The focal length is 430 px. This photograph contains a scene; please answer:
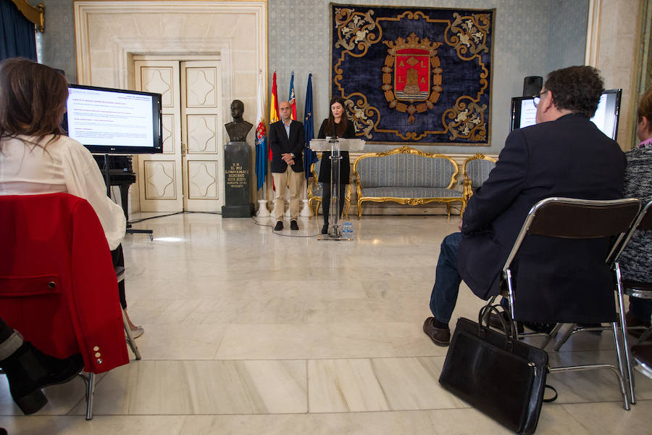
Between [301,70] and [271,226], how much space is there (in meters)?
2.69

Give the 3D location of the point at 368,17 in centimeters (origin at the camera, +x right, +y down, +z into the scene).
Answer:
(67, -314, 685)

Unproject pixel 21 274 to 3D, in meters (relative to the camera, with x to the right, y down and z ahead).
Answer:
(-0.92, 0.17, 1.32)

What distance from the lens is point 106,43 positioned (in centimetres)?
673

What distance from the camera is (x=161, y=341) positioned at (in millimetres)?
2121

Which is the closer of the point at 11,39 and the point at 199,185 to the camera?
the point at 11,39

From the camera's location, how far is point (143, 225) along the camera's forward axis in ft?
18.9

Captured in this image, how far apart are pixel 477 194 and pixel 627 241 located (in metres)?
0.66

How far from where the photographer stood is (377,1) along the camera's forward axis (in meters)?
6.86

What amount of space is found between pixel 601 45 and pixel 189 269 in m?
5.91

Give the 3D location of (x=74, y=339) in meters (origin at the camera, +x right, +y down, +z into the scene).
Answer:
(-0.80, 0.39, 1.39)

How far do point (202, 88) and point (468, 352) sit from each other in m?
6.63

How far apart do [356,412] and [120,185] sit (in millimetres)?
4272

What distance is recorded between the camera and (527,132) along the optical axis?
1521 millimetres

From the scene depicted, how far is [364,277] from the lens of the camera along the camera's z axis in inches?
129

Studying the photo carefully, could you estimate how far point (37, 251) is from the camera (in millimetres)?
1312

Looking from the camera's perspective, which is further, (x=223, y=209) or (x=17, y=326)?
(x=223, y=209)

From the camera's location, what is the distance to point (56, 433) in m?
1.40

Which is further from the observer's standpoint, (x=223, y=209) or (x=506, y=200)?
(x=223, y=209)

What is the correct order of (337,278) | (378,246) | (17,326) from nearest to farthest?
1. (17,326)
2. (337,278)
3. (378,246)

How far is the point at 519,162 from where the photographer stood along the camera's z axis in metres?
1.50

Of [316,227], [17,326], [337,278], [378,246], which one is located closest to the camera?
[17,326]

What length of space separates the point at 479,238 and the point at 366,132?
550 centimetres
